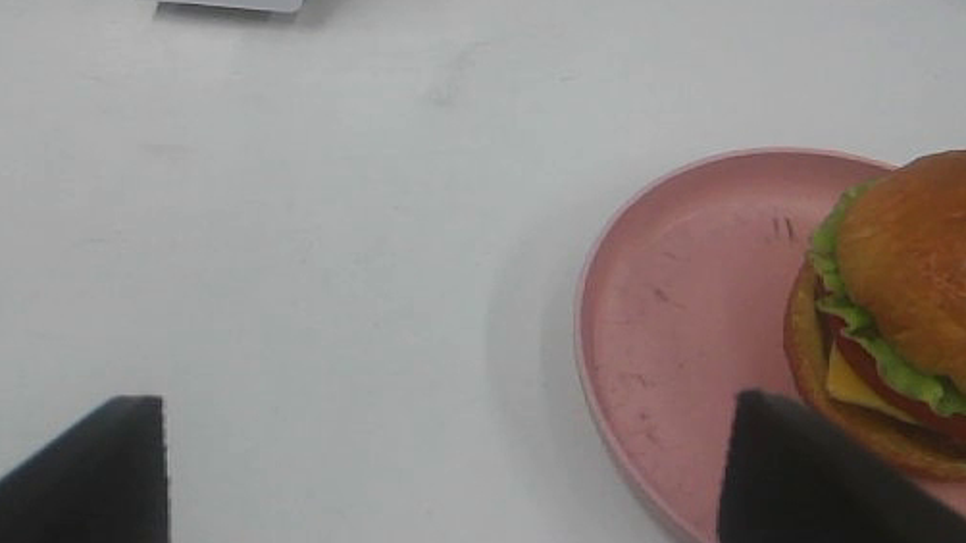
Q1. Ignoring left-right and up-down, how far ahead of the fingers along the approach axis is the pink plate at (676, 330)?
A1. Approximately 10.2 in.

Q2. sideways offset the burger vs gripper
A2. Right by 6.3 in.

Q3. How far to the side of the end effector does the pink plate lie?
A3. Right by 4.1 in.

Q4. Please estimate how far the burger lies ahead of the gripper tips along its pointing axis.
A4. Approximately 6.6 in.

